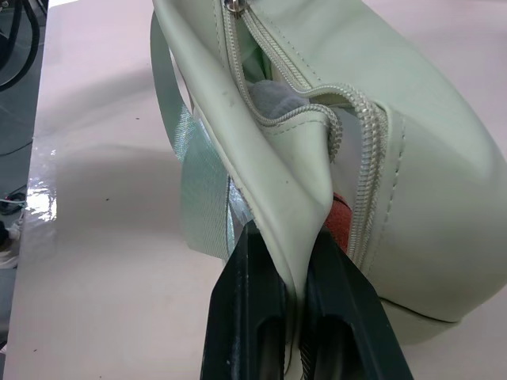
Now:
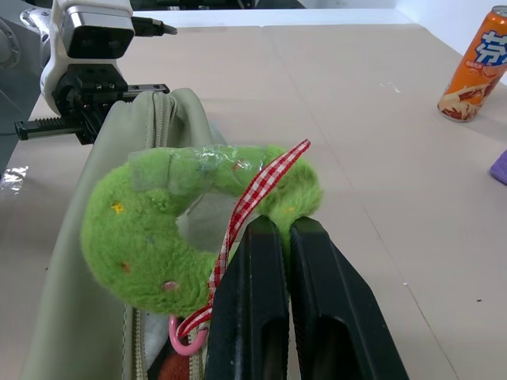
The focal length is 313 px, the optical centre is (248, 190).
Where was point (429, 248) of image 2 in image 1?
[466, 98]
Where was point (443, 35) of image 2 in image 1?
out of view
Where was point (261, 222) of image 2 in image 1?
on the gripper
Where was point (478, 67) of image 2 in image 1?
out of view
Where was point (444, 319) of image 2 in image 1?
[499, 147]
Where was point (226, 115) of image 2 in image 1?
hidden
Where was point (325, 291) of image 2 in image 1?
on the gripper
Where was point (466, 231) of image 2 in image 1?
[499, 78]
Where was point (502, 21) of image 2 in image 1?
out of view
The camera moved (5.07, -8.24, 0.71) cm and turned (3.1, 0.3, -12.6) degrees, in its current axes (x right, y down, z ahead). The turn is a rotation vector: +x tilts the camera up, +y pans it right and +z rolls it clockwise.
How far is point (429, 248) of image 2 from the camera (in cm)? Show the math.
Match in image 1: (466, 98)
Lens distortion: small
With the camera's turn undone = (466, 98) rotated by (-3.1, -0.3, 12.6) degrees = (474, 165)
Disparity in y = 165 - 248 = -83 px
Pixels from centre = 165 - 190 = -25 px
Depth = (focal length * move down - pixels from centre * move ahead) / disparity = (313 * (-8.24) - (-25) * 0.71) / (-83) = (-2579.12 - (-17.75)) / (-83) = -2561.37 / (-83) = 30.9 cm
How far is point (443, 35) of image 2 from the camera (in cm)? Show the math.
Match in image 1: out of view, so can't triangulate
Depth by eye ~ 66.2 cm
